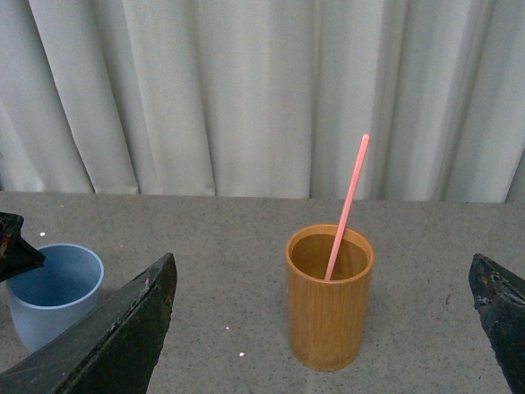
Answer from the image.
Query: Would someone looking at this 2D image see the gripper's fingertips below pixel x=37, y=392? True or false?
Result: False.
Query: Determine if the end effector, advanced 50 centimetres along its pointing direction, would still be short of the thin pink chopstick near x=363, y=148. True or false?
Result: False.
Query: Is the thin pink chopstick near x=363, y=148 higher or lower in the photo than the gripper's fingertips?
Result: Higher.
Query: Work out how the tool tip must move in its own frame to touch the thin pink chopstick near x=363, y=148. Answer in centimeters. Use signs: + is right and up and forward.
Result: [6.4, -7.4, 24.0]
